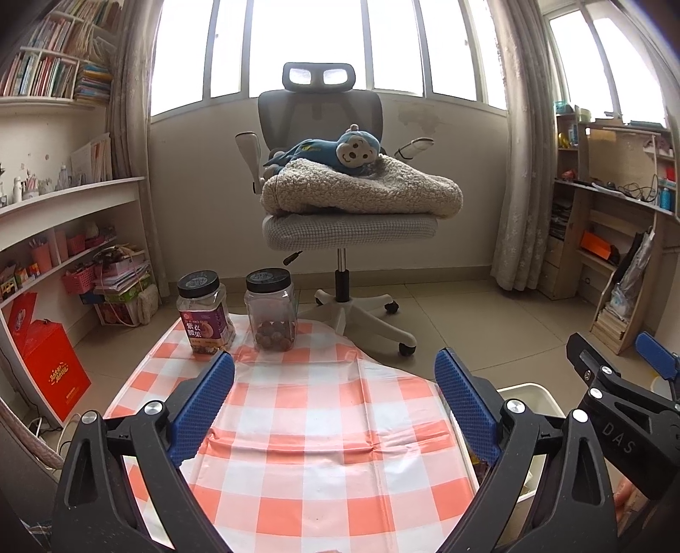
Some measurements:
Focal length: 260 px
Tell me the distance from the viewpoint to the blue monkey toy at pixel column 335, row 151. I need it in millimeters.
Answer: 650
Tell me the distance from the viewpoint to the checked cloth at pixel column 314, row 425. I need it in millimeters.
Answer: 369
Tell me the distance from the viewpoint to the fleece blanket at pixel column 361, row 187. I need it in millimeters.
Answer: 594
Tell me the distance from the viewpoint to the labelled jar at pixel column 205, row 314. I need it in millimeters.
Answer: 485
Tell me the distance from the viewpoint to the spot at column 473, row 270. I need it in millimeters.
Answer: 1484
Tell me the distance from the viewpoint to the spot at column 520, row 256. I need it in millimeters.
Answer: 1186
